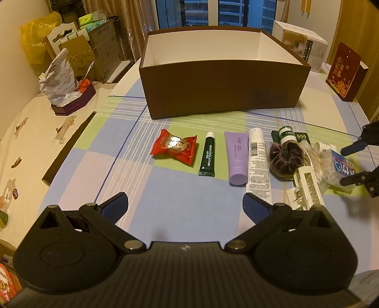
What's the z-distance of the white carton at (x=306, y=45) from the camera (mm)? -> 414mm
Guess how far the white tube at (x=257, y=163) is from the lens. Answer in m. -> 0.259m
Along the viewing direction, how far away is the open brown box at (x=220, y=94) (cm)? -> 32.7cm
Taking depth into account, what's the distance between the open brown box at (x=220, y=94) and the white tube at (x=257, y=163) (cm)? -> 15.2cm
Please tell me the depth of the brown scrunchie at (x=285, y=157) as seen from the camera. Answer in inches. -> 9.9in
